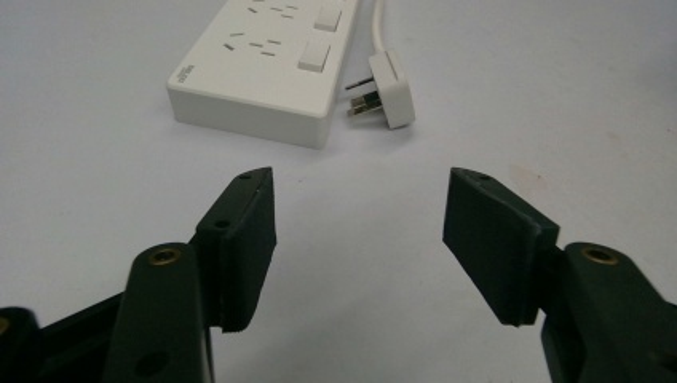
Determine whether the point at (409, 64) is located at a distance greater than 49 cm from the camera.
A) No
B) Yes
A
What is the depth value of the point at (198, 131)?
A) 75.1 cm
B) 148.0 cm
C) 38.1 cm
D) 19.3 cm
D
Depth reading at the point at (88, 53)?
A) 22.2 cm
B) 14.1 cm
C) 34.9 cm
A
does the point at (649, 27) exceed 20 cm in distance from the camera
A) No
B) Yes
B
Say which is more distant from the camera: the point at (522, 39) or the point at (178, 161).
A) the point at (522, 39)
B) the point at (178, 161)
A
